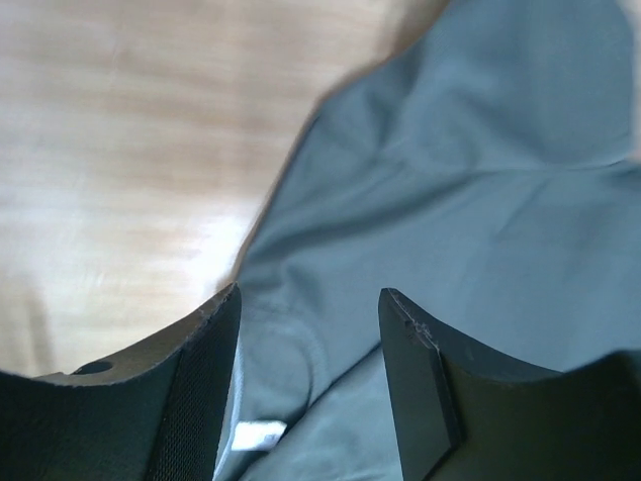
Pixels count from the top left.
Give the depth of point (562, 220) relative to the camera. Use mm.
263 millimetres
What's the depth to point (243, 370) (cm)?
24.0 centimetres
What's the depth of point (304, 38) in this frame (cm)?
17.6 centimetres
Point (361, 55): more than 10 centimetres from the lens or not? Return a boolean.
True
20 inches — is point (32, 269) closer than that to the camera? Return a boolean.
True
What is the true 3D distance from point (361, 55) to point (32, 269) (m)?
0.183 metres
